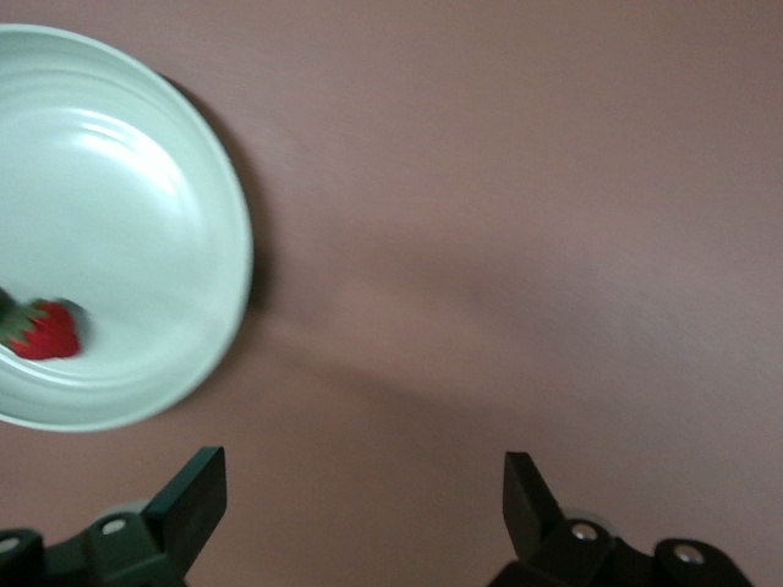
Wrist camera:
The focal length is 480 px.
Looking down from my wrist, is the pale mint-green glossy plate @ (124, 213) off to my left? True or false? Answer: true
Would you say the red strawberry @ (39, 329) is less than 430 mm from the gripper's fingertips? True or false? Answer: true
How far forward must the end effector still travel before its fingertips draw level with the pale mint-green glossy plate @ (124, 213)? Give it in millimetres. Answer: 96
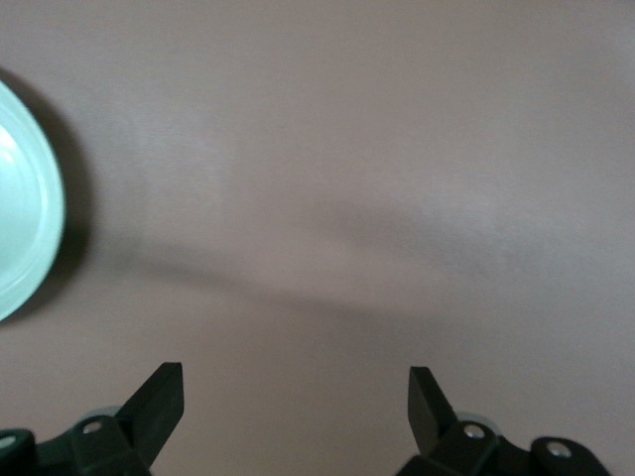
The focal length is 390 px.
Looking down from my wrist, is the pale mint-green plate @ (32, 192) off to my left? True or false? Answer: true
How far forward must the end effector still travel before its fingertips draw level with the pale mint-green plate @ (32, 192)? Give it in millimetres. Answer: 112
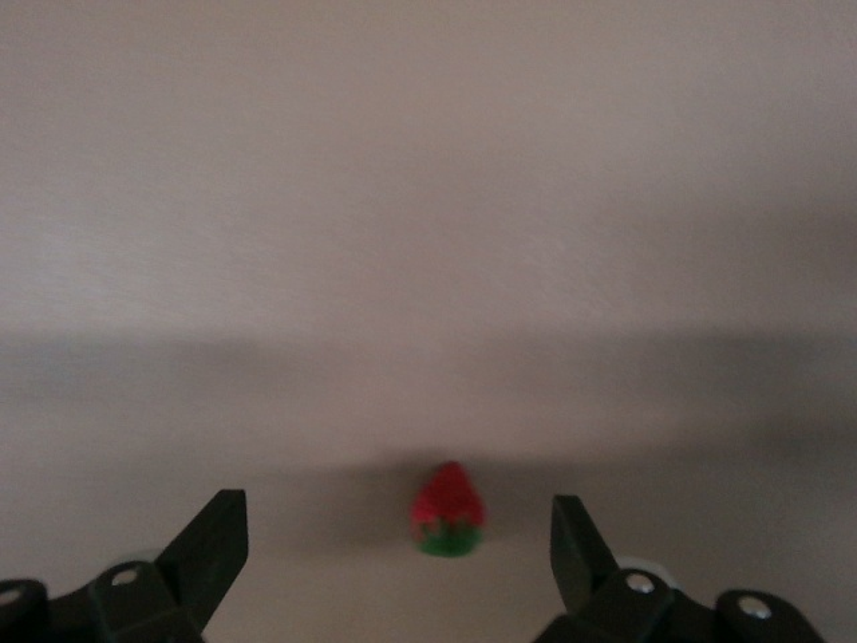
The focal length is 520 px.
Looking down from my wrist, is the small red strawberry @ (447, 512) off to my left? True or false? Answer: false
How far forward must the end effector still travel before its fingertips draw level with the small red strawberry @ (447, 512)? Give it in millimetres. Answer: 52
